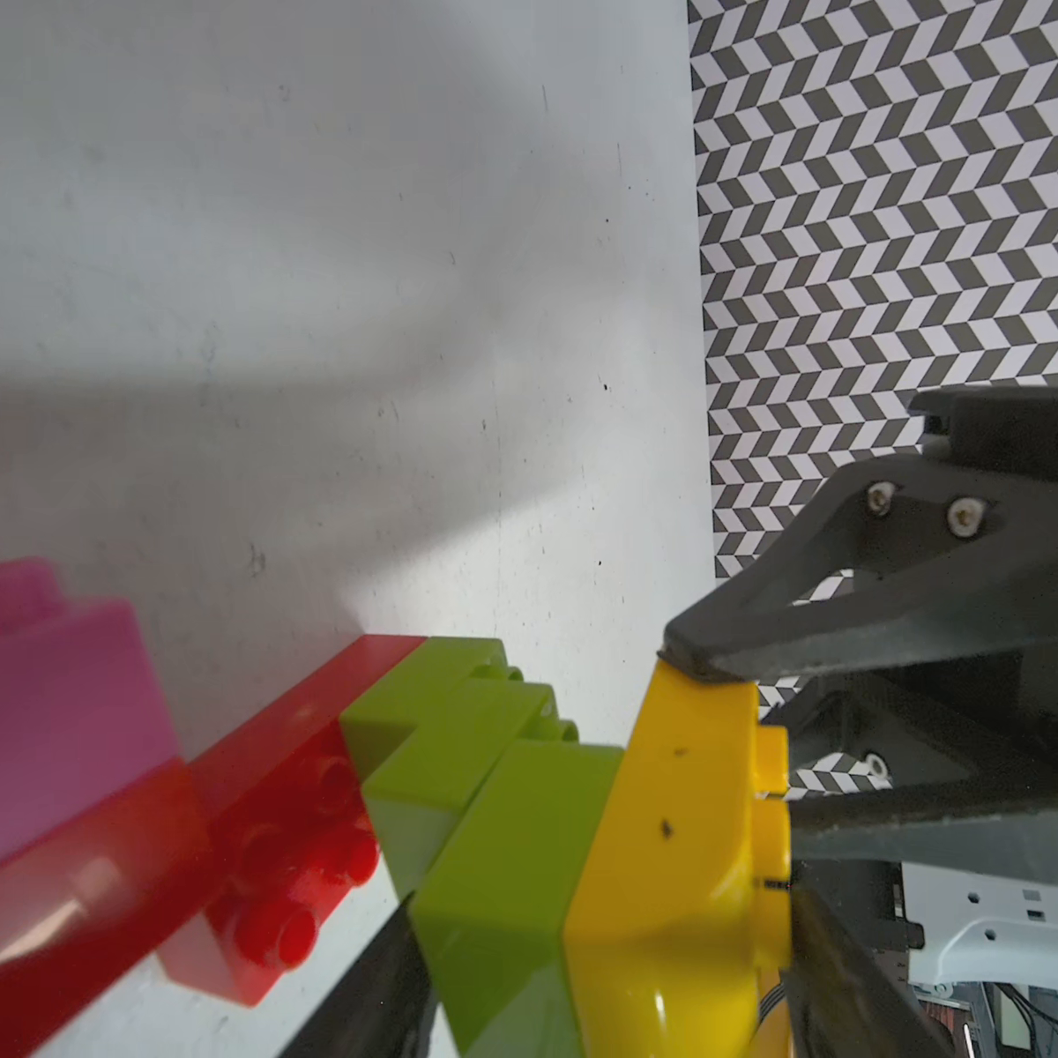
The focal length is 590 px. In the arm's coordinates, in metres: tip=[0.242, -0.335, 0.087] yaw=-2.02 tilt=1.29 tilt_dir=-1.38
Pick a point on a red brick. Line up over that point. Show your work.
Red brick: at (288, 823)
Spot straight below the gripper: (355, 870)
Offset right in the image ≈ -0.013 m
Offset up in the image ≈ 0.010 m
Image right, in the arm's axes = (cos(yaw), sin(yaw)) = (cos(-2.02), sin(-2.02)) = (-0.434, -0.901)
Image up, in the arm's axes = (-sin(yaw), cos(yaw)) = (0.901, -0.434)
Move = offset right · image right + offset up · image up = -0.013 · (-0.434, -0.901) + 0.010 · (0.901, -0.434) = (0.015, 0.007) m
Target = tip + move = (0.242, -0.335) + (0.015, 0.007) = (0.257, -0.328) m
Distance to move = √(0.015² + 0.007²) = 0.017 m
Lined up already (within 0.02 m)? 0.017 < 0.02, so yes
